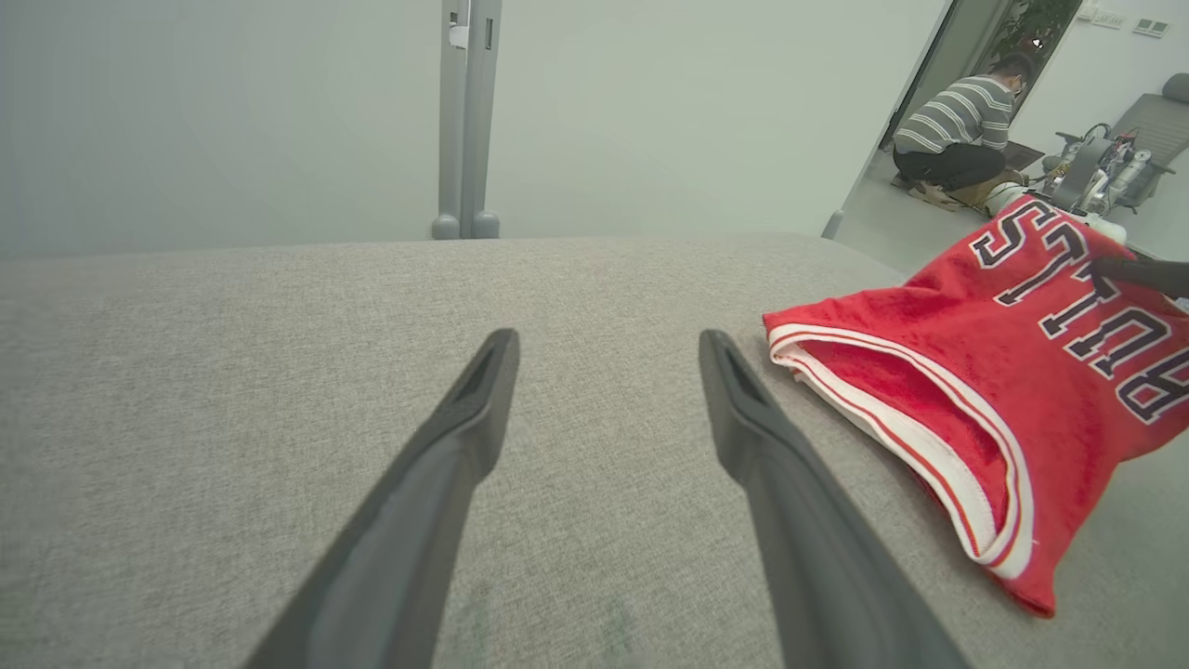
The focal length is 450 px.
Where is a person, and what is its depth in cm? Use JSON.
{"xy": [965, 129], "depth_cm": 230.8}
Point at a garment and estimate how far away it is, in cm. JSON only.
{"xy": [1004, 372], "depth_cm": 25.6}
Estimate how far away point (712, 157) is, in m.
0.84
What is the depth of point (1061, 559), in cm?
22.0
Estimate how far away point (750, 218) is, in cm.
98.9
